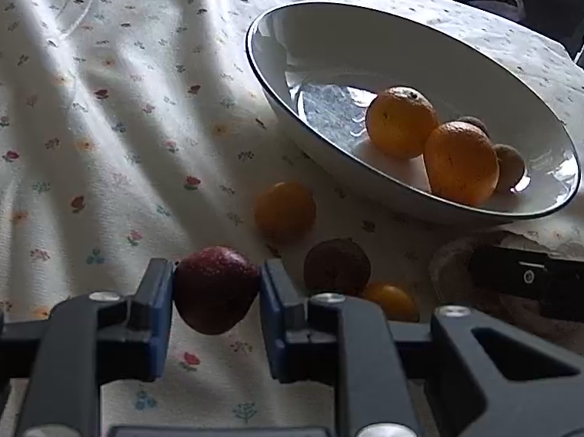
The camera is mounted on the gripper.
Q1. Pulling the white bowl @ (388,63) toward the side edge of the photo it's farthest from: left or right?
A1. left

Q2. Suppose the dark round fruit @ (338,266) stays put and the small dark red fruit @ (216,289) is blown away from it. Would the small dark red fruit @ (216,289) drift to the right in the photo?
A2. no

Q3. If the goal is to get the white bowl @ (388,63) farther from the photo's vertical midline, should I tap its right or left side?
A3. left

